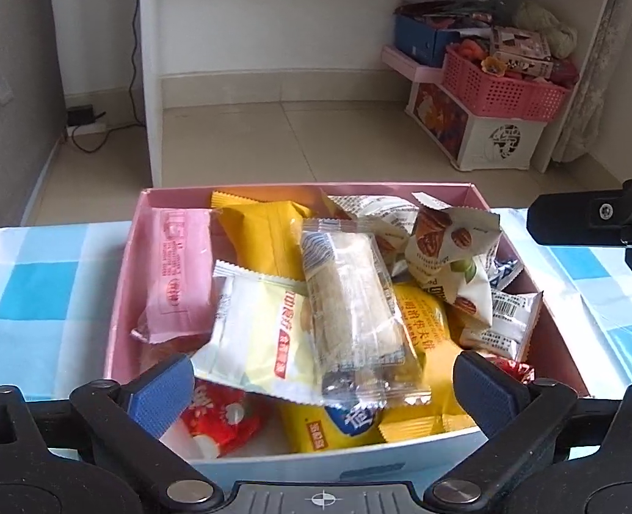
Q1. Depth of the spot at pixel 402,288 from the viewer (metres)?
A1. 0.255

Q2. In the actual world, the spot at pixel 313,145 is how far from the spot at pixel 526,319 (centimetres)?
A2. 88.7

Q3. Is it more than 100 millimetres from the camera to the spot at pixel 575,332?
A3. yep

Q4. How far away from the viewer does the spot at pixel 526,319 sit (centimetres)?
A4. 25.1

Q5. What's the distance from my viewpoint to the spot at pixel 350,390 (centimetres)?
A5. 20.0

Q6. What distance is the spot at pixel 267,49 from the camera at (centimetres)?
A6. 111.8

